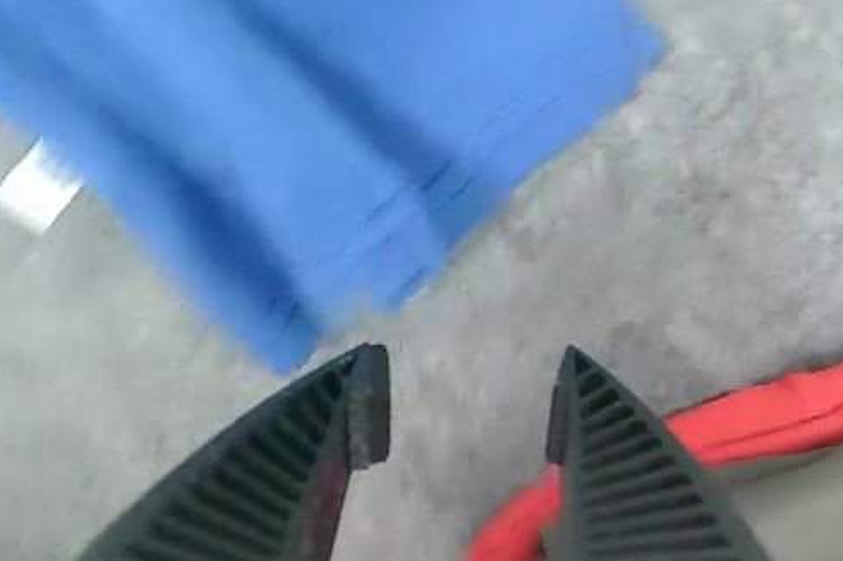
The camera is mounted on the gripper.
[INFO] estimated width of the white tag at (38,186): 1.9 cm.
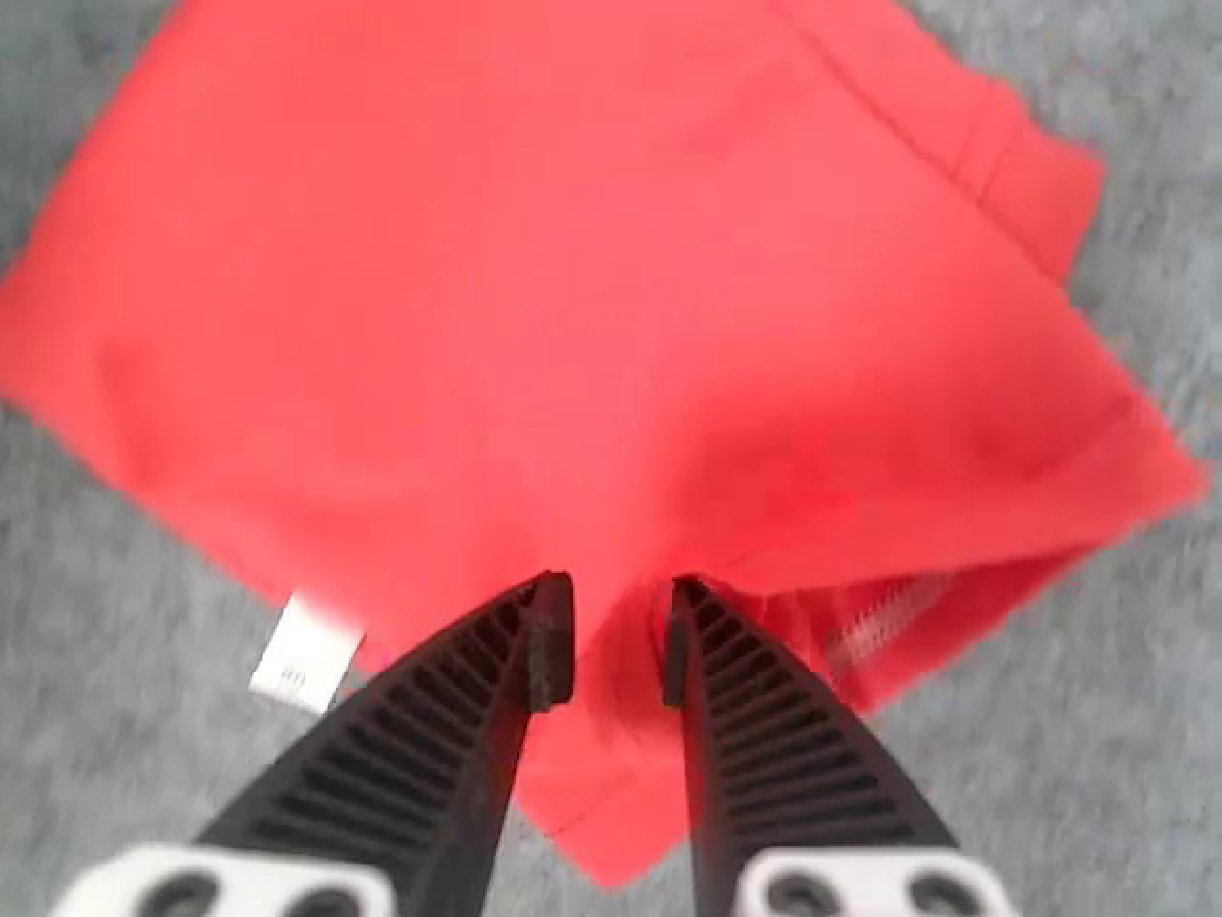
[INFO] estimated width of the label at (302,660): 1.7 cm.
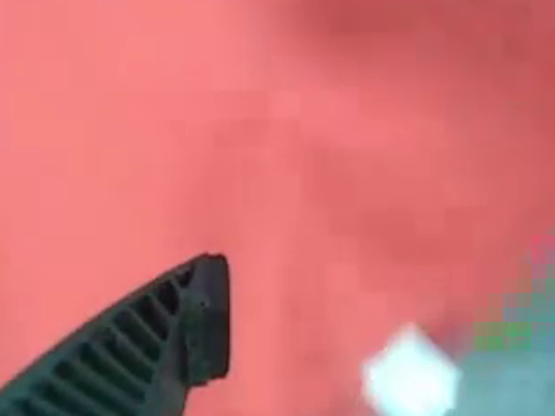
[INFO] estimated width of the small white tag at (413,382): 2.2 cm.
